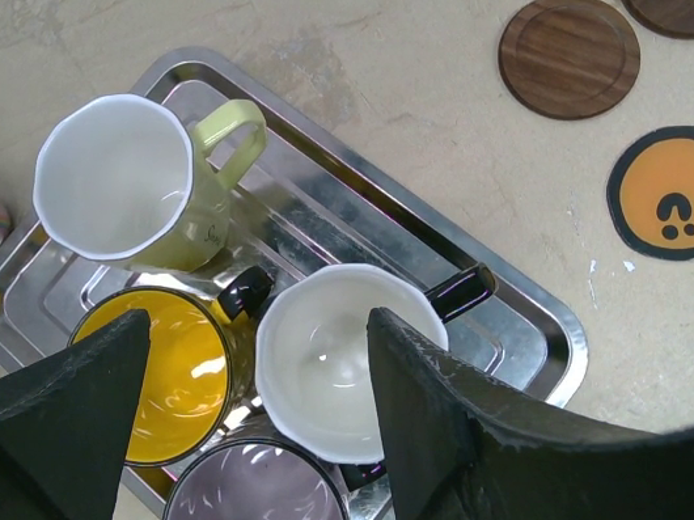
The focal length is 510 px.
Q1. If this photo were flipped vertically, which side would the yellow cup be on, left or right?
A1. Left.

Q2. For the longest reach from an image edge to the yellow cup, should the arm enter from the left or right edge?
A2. Right.

